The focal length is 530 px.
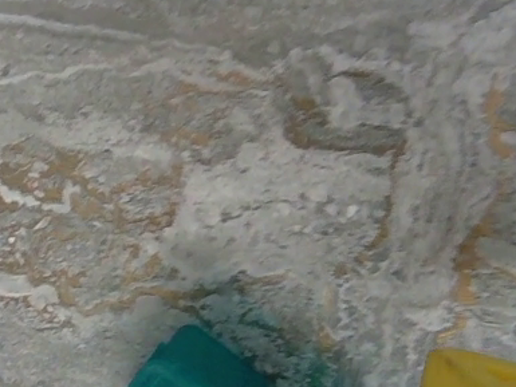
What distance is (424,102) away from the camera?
110 millimetres

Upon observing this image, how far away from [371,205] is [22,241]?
0.088 m

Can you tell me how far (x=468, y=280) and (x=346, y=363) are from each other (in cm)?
3.3

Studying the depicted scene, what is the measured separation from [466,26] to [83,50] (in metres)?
0.082

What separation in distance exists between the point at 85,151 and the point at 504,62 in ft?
0.305

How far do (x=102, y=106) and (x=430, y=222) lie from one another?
0.078 meters

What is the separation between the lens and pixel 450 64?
10.8cm

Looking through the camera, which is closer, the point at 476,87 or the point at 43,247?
the point at 476,87

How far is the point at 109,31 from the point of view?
11.7 centimetres

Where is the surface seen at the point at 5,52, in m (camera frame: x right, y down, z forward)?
(-0.062, -0.035, 0.121)

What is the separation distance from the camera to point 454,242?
11.6cm

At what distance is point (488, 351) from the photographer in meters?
0.120

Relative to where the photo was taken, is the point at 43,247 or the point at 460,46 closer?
the point at 460,46

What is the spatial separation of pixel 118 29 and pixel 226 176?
0.042 m

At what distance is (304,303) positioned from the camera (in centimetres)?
12.4

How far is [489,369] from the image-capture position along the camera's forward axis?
86 mm

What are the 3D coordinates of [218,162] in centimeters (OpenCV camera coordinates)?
(-0.9, -0.7, 11.9)

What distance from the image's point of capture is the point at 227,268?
12.5 centimetres

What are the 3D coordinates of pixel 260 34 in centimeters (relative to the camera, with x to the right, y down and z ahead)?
(0.0, -3.4, 11.2)

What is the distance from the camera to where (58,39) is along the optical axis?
119mm
